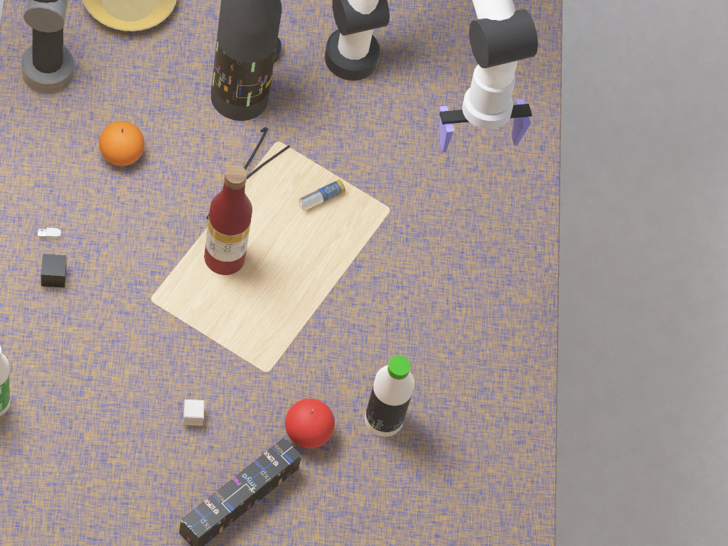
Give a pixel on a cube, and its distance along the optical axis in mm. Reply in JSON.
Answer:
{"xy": [193, 412], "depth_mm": 3238}

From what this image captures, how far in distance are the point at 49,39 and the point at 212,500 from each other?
0.737 metres

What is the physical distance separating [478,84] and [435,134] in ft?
1.795

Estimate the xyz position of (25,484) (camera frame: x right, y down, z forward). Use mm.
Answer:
(-462, 289, 3185)

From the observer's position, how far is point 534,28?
2931 millimetres

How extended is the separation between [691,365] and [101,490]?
4.901 ft

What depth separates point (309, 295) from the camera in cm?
338.1

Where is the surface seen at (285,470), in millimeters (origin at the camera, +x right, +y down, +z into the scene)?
(-108, 271, 3199)

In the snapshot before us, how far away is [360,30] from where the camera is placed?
11.379ft

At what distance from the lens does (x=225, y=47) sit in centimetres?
337.1

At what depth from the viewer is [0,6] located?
14.875ft

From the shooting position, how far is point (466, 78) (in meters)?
3.601

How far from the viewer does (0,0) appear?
4.540 meters

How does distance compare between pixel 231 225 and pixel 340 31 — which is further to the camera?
pixel 340 31

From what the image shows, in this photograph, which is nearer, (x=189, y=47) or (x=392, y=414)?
(x=392, y=414)

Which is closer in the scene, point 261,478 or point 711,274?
point 261,478

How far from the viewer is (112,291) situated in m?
3.346

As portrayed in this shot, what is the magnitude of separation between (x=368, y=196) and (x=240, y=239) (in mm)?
259
